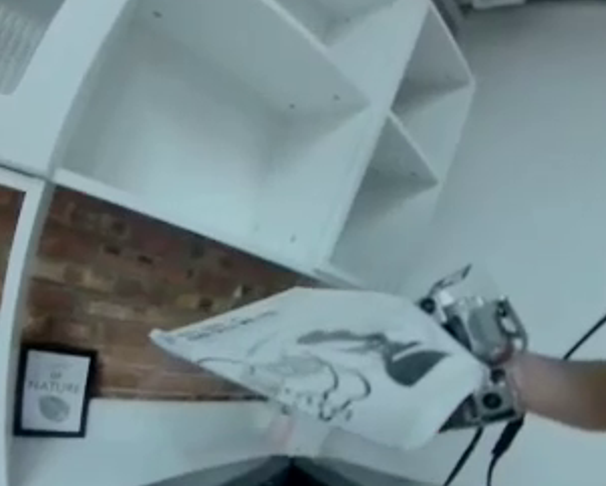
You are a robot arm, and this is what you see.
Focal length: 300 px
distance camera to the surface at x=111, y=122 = 0.49 metres.
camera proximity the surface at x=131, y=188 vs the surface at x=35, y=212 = The surface at x=35, y=212.
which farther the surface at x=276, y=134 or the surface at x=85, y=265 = The surface at x=276, y=134.
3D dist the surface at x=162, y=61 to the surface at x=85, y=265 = 0.42 metres.
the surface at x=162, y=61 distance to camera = 0.52 metres.
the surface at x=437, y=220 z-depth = 0.95 metres.
